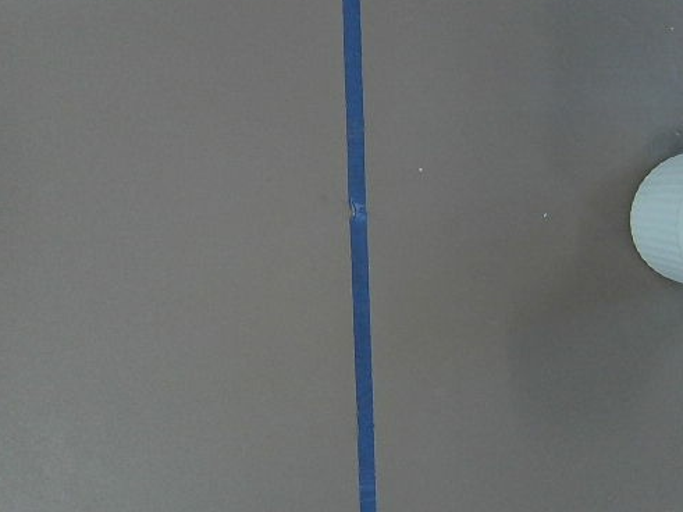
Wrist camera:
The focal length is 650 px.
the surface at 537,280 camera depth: 15 in
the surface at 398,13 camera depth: 14 in
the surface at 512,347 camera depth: 15 in
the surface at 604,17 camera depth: 14 in
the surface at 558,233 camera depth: 15 in
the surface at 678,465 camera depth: 16 in
